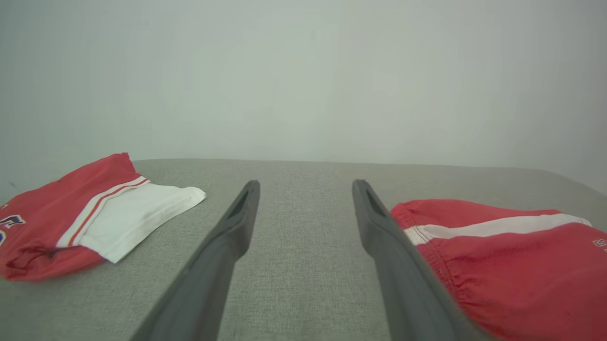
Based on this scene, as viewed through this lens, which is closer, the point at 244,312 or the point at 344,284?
the point at 244,312

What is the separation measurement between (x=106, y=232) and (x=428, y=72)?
2.341 ft

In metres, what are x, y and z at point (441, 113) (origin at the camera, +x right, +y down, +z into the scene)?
(0.381, -0.187, 0.627)

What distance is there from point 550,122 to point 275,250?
35.86 inches

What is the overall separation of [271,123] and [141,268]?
18.14 inches

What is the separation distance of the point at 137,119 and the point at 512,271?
0.772m

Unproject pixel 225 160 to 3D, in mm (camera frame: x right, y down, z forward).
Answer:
(-166, -44, 482)

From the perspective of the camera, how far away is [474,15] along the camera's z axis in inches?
20.50

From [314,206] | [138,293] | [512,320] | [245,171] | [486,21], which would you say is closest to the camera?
[512,320]

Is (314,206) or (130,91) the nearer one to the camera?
(314,206)

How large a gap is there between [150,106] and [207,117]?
0.469ft

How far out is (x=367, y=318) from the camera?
19.9 cm

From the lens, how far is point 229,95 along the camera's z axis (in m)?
0.573

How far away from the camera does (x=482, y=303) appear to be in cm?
18.1

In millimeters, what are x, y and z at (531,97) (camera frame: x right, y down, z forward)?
(644, -237, 618)

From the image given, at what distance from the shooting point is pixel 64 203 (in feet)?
0.818

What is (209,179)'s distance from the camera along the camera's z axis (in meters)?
0.390

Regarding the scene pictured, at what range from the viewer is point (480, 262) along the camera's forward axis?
202 millimetres

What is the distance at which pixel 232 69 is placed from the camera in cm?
54.8

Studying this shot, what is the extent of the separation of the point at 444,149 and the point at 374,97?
0.904 feet

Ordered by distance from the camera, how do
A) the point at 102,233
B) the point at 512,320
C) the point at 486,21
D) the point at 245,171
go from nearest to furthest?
the point at 512,320, the point at 102,233, the point at 245,171, the point at 486,21

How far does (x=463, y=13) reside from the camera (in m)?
0.519

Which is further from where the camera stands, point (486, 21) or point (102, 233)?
point (486, 21)
